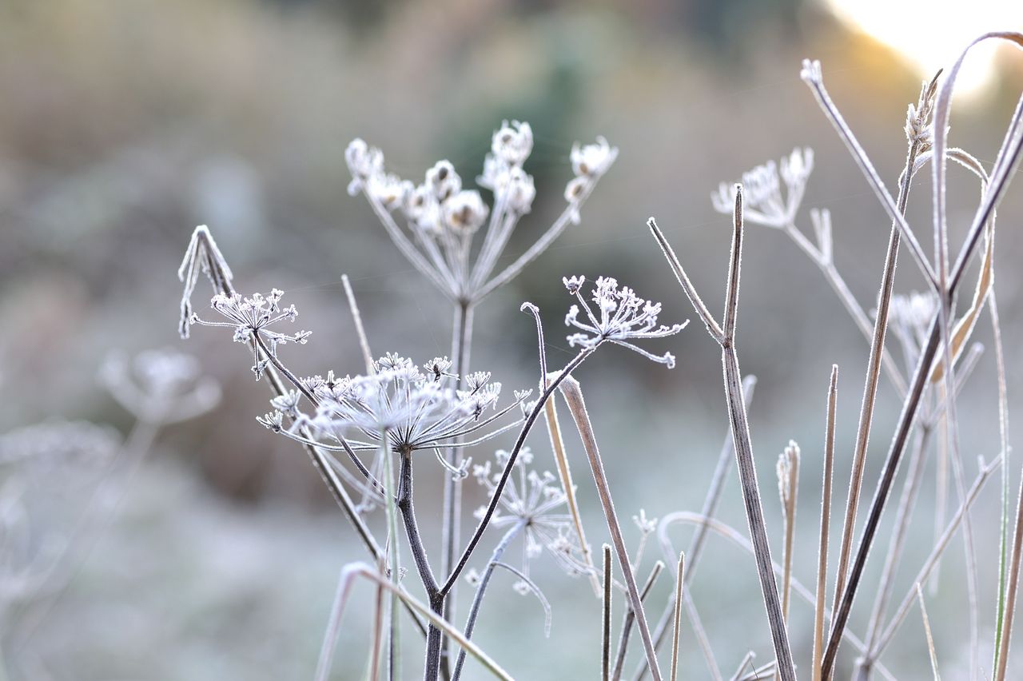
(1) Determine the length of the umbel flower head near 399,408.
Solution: The longest side of the umbel flower head near 399,408 is approximately 2.4 in.
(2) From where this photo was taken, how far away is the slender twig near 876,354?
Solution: The slender twig near 876,354 is at a depth of 9.5 in.
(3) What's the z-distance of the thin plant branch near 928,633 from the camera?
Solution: The camera sees the thin plant branch near 928,633 at a depth of 10.8 in.
